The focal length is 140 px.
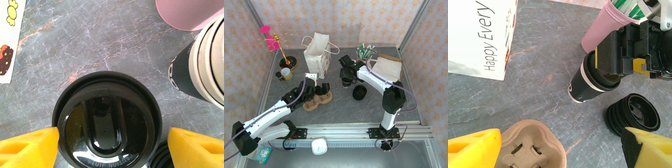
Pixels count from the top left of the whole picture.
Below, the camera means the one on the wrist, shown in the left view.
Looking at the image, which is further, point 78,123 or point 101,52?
point 101,52

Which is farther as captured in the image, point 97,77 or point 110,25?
point 110,25

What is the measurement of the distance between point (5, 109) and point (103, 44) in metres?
0.208

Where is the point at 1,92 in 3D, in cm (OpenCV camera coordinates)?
(-20.0, 1.8, 24.1)

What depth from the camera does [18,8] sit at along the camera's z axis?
0.228 metres

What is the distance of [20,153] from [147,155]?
81 mm

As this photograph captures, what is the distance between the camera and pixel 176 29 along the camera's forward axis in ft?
0.718

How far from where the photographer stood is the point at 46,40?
9.30 inches

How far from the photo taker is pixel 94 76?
10.7 centimetres

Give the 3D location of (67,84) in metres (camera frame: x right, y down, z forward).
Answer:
(-0.078, 0.002, 0.232)

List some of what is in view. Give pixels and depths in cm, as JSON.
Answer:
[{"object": "coffee", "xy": [106, 121], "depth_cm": 9.7}, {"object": "desk", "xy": [105, 38], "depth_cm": 22.8}, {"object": "tumbler", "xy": [191, 12], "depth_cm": 17.3}]

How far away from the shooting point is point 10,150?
70 mm

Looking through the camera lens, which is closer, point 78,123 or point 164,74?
point 78,123

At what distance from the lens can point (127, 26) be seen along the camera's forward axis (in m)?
0.225

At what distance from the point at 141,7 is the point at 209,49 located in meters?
0.166

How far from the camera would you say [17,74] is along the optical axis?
239 millimetres

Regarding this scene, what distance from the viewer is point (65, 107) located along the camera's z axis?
0.319 feet

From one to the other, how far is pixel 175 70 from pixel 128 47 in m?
0.086
